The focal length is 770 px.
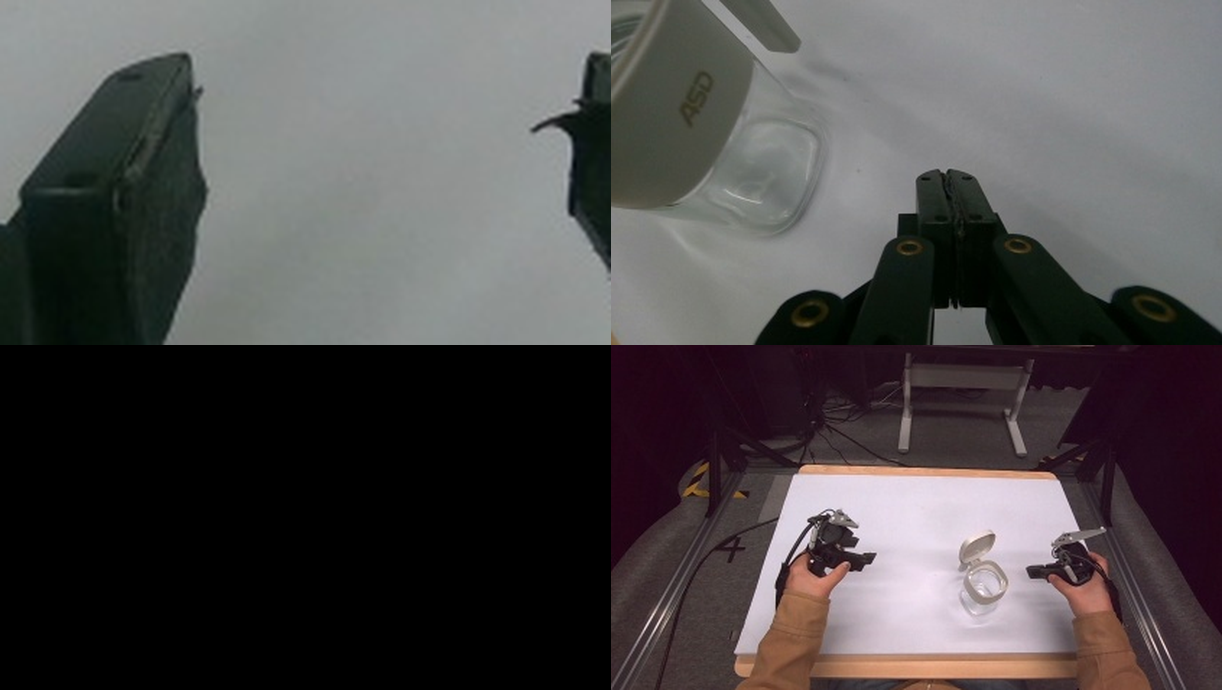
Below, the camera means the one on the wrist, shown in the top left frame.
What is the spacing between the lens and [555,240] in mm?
208

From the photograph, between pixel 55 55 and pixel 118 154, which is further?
pixel 55 55

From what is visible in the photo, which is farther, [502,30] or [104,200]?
[502,30]

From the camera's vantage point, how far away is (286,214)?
207mm

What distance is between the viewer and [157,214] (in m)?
0.09

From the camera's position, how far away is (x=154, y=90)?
0.10 metres

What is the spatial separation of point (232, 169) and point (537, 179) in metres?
0.08

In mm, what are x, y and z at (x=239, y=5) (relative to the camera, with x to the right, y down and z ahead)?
(-19, -50, 227)

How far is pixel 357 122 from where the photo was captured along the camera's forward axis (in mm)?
216

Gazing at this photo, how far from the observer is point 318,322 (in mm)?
198

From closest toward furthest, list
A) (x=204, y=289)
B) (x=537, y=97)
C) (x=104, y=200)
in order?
(x=104, y=200) < (x=204, y=289) < (x=537, y=97)

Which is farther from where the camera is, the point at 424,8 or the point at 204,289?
the point at 424,8

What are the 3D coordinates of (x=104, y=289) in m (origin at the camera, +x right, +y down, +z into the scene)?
(-0.020, 0.012, 0.079)

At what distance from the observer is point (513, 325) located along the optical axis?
20.0 cm

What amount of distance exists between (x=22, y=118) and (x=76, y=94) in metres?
0.02

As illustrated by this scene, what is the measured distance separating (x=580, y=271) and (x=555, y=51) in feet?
0.22

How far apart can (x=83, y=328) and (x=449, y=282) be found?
13.6 cm

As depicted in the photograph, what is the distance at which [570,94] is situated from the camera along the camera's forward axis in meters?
0.22

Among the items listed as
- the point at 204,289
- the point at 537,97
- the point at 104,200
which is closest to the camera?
the point at 104,200

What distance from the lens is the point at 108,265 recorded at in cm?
7.8

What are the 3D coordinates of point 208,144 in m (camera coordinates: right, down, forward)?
(-0.027, -0.008, 0.213)

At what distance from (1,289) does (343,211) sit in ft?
0.47

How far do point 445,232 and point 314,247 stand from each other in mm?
35
